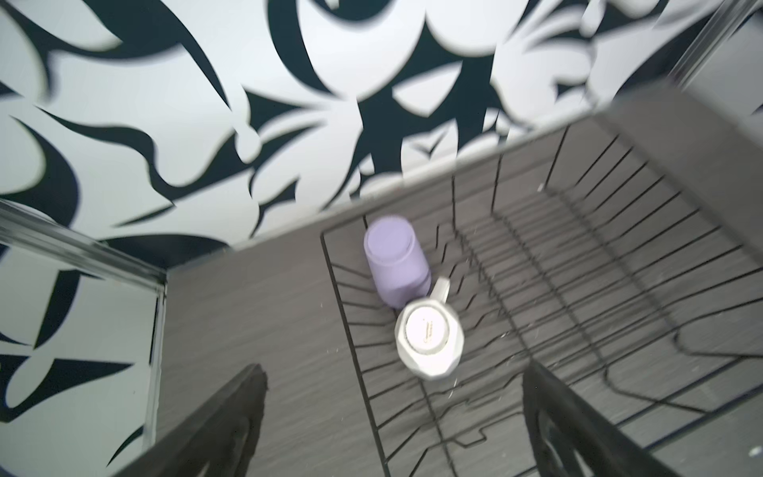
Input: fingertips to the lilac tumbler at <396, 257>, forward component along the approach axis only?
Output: 18.0 cm
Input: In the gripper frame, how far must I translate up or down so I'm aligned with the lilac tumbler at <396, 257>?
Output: down 6.5 cm
